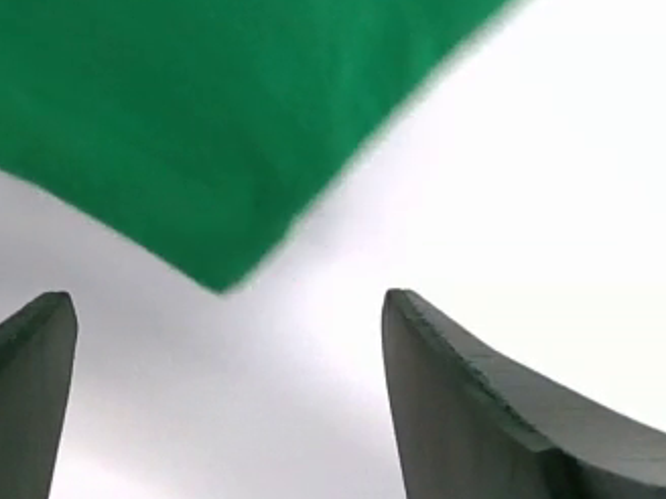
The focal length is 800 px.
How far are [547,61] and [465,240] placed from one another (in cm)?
4.4

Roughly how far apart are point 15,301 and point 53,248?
0.021 meters

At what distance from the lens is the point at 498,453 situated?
0.091 m

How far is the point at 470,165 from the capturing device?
164 millimetres

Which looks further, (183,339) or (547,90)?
(183,339)

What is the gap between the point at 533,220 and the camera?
6.88 inches

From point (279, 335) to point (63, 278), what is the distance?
2.11 inches

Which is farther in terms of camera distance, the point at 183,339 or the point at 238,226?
the point at 183,339

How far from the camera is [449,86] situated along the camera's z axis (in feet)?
0.494

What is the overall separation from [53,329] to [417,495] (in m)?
0.066

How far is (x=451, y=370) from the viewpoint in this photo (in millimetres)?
107

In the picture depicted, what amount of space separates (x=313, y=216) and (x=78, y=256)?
0.054 meters

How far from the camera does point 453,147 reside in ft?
0.525

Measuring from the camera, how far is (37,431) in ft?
0.388

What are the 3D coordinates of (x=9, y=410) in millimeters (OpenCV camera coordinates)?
(-45, 22, 103)

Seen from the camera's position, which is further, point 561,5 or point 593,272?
point 593,272

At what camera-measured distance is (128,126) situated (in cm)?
14.6

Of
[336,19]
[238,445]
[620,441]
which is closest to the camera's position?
[620,441]

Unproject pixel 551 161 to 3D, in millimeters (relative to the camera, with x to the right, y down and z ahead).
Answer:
(44, -18, 164)

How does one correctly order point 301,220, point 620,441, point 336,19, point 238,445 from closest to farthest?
point 620,441 → point 336,19 → point 301,220 → point 238,445

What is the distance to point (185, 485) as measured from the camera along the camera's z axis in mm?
234

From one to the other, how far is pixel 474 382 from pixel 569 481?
1.13 inches

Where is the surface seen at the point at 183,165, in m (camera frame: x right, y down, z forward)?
(-0.029, -0.017, 0.151)
